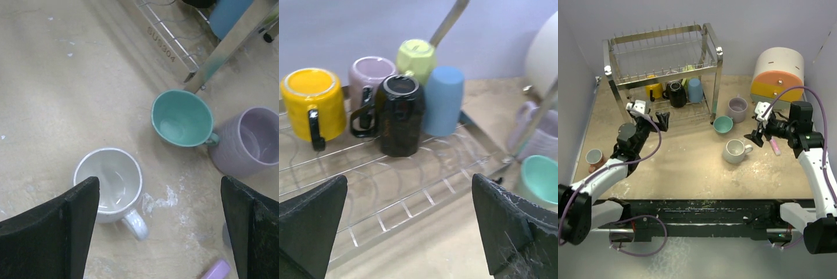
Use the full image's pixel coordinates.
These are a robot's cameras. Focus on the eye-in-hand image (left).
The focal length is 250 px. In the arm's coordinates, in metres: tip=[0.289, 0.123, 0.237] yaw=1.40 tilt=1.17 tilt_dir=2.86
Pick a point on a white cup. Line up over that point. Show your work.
White cup: at (109, 184)
Spot straight below the gripper: (123, 202)
Offset right in the image ≈ -0.019 m
Offset up in the image ≈ 0.026 m
Image right, in the arm's axes = (cos(yaw), sin(yaw)) = (cos(1.40), sin(1.40)) = (0.170, 0.985)
Image up, in the arm's axes = (-sin(yaw), cos(yaw)) = (-0.985, 0.170)
Move = offset right × image right + offset up × image up = -0.019 × (0.170, 0.985) + 0.026 × (-0.985, 0.170) = (-0.029, -0.014) m
Target = tip + move = (0.289, 0.123) + (-0.029, -0.014) = (0.260, 0.109) m
Distance to move = √((-0.029)² + (-0.014)²) = 0.032 m
Lined up to begin with (within 0.02 m)? 0.032 ≥ 0.02, so no
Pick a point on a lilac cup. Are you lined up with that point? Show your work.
Lilac cup: at (251, 140)
Spot straight below the gripper: (123, 202)
Offset right in the image ≈ 0.224 m
Offset up in the image ≈ 0.113 m
Image right, in the arm's axes = (cos(yaw), sin(yaw)) = (cos(1.40), sin(1.40)) = (0.170, 0.985)
Image up, in the arm's axes = (-sin(yaw), cos(yaw)) = (-0.985, 0.170)
Move = offset right × image right + offset up × image up = 0.224 × (0.170, 0.985) + 0.113 × (-0.985, 0.170) = (-0.073, 0.240) m
Target = tip + move = (0.289, 0.123) + (-0.073, 0.240) = (0.216, 0.363) m
Distance to move = √((-0.073)² + 0.240²) = 0.251 m
Lined up (within 0.02 m)? 0.251 ≥ 0.02, so no
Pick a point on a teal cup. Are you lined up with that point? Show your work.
Teal cup: at (181, 118)
Spot straight below the gripper: (123, 202)
Offset right in the image ≈ 0.090 m
Offset up in the image ≈ 0.136 m
Image right, in the arm's axes = (cos(yaw), sin(yaw)) = (cos(1.40), sin(1.40)) = (0.170, 0.985)
Image up, in the arm's axes = (-sin(yaw), cos(yaw)) = (-0.985, 0.170)
Move = offset right × image right + offset up × image up = 0.090 × (0.170, 0.985) + 0.136 × (-0.985, 0.170) = (-0.119, 0.112) m
Target = tip + move = (0.289, 0.123) + (-0.119, 0.112) = (0.170, 0.235) m
Distance to move = √((-0.119)² + 0.112²) = 0.163 m
Lined up (within 0.02 m)? 0.163 ≥ 0.02, so no
